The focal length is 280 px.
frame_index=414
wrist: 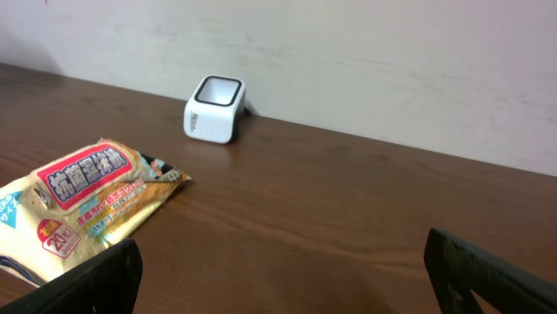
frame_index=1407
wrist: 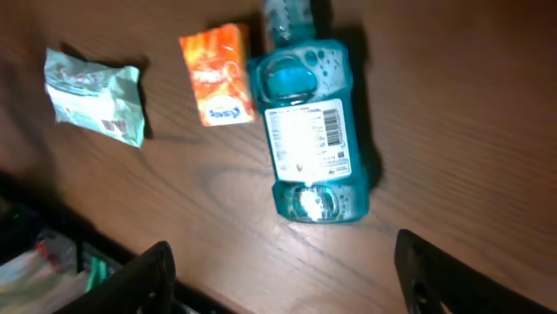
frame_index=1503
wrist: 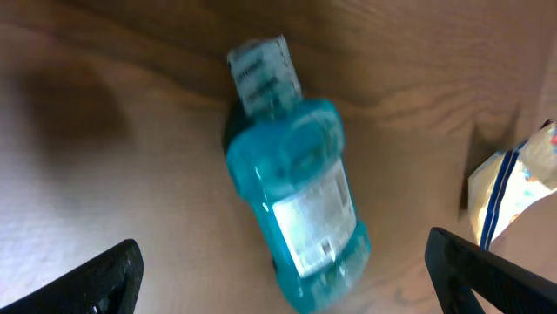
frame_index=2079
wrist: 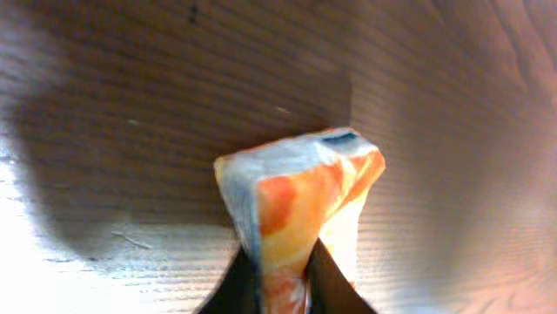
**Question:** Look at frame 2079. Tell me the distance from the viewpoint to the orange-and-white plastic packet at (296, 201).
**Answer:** 78 millimetres.

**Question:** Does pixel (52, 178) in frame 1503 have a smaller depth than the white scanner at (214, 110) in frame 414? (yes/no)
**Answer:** Yes.

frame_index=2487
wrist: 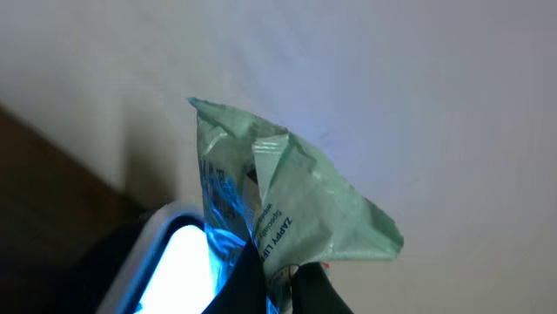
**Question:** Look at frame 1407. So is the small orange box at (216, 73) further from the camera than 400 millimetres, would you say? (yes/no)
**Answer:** No.

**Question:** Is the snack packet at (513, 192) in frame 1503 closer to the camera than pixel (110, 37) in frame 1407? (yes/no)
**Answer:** No.

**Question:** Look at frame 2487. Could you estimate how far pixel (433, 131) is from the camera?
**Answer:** 220 millimetres.

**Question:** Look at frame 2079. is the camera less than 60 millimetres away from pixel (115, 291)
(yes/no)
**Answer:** No.

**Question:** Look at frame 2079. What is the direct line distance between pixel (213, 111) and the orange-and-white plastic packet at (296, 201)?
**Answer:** 35 millimetres.

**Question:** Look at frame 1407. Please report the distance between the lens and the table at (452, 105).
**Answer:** 190 millimetres.

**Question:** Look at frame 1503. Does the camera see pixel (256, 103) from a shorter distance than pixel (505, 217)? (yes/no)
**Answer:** Yes.

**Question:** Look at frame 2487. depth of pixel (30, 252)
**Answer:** 159 millimetres.

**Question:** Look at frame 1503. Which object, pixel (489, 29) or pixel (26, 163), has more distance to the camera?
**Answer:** Pixel (489, 29).

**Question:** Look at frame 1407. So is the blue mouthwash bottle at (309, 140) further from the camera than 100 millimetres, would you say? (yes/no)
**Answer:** Yes.

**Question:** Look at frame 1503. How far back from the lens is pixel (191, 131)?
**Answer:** 150 millimetres.

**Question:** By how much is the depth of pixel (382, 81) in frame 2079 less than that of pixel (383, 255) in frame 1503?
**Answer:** 178 millimetres.

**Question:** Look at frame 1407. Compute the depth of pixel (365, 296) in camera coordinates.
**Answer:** 265 millimetres.

